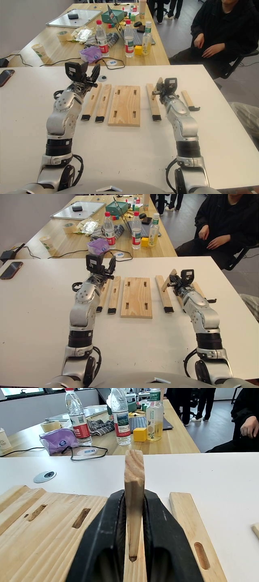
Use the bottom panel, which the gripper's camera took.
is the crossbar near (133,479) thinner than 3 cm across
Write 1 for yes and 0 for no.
1
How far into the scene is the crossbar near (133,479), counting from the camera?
Around 7.3 cm.
